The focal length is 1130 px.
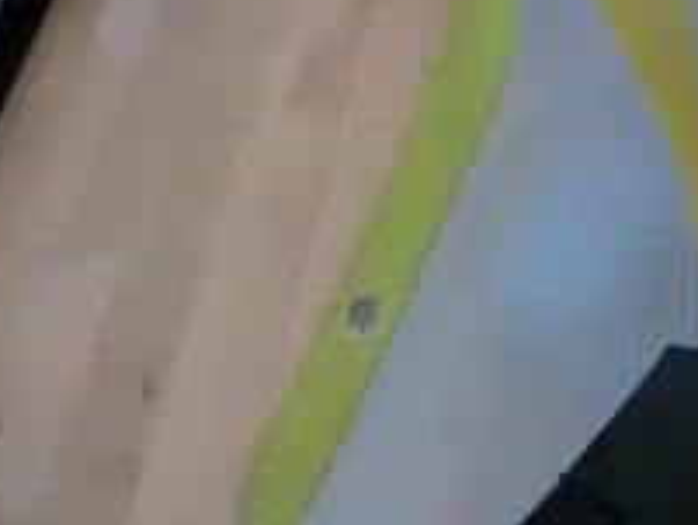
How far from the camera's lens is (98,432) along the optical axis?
35.8 cm

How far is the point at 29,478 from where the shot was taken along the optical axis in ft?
1.217

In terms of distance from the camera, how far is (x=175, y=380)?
34.6cm

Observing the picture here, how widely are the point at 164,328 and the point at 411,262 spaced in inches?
3.81

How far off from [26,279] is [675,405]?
373 millimetres

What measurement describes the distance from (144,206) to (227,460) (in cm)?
12.1

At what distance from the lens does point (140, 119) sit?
43.7 cm

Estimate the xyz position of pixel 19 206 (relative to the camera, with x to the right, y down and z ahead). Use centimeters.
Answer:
(-12.0, -2.2, 46.6)

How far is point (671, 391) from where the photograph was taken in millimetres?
88

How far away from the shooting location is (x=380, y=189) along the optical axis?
0.325 m

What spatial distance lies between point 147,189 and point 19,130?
116 mm

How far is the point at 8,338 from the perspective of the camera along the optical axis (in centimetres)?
42.1

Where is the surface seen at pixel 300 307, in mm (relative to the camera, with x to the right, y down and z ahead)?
(-12, 12, 323)

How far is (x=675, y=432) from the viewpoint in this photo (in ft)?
0.262

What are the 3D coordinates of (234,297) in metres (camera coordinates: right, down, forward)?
(-0.031, 0.010, 0.346)

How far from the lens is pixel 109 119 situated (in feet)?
1.485
